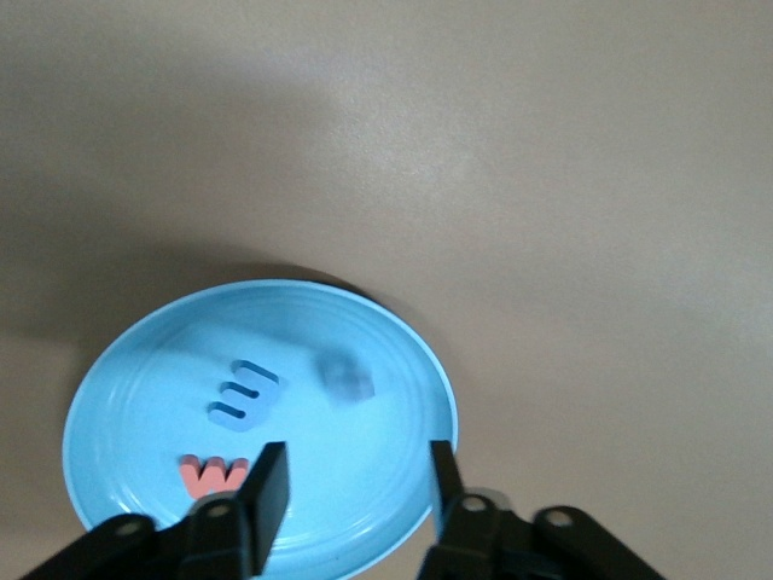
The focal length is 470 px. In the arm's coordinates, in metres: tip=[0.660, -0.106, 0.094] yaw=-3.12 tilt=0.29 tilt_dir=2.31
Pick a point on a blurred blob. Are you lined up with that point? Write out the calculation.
Blurred blob: pixel (347, 376)
Where the gripper would land: (334, 351)
Gap right in the image: about 0.006 m
Gap up in the image: about -0.016 m
Image right, in the arm's axes = (cos(yaw), sin(yaw)) = (cos(-3.12), sin(-3.12)) = (-1.000, -0.022)
Image up, in the arm's axes = (-sin(yaw), cos(yaw)) = (0.022, -1.000)
Move = gap right * image right + gap up * image up = 0.006 * (-1.000, -0.022) + (-0.016) * (0.022, -1.000) = (-0.006, 0.016) m
Goal = tip + move = (0.660, -0.106) + (-0.006, 0.016) = (0.654, -0.090) m
Distance to move = sqrt((-0.006)^2 + 0.016^2) = 0.017 m
Lined up (within 0.02 m)? 0.017 < 0.02, so yes
